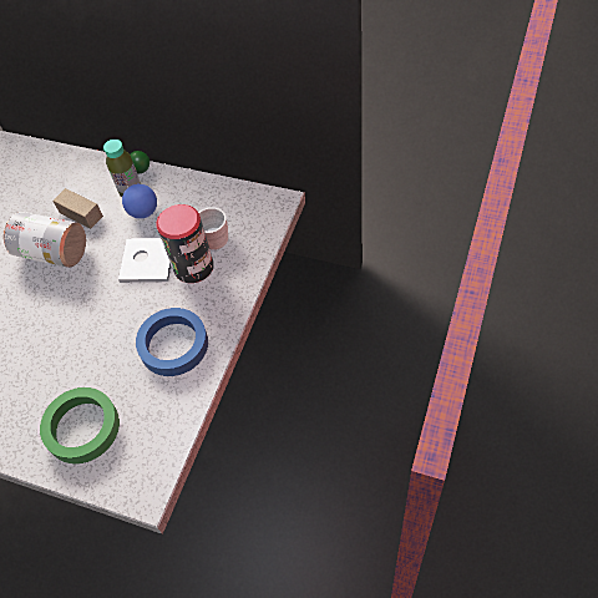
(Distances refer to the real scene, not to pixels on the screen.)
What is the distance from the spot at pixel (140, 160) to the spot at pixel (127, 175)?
about 2.3 in

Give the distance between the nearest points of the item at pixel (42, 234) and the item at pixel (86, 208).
about 1.0 in

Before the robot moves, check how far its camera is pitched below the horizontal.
about 56 deg

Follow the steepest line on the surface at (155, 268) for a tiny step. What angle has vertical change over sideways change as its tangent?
about 0 deg

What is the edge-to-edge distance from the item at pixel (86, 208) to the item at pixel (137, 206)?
about 1.7 in

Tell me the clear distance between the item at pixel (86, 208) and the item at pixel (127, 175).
about 1.9 in

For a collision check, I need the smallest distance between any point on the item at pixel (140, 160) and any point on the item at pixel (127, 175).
about 0.3 in

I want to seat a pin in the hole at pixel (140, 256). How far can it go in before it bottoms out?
about 0.3 in

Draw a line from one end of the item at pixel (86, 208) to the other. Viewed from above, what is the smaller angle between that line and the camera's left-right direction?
about 32 deg

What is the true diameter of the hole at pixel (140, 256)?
about 1.0 in

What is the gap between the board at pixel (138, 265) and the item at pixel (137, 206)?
about 1.5 in

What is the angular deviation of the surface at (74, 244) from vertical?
about 0 deg

